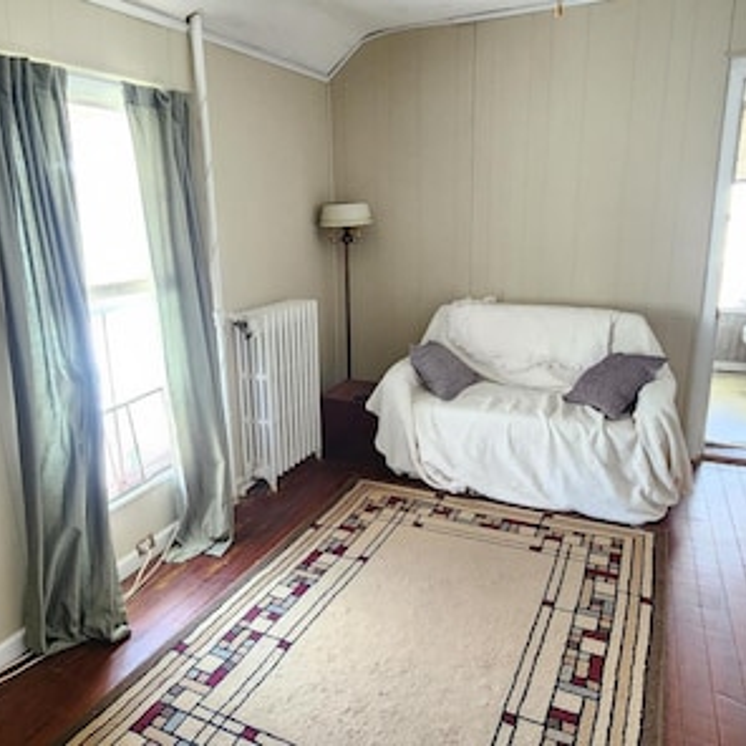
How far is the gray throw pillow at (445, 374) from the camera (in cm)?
334.4
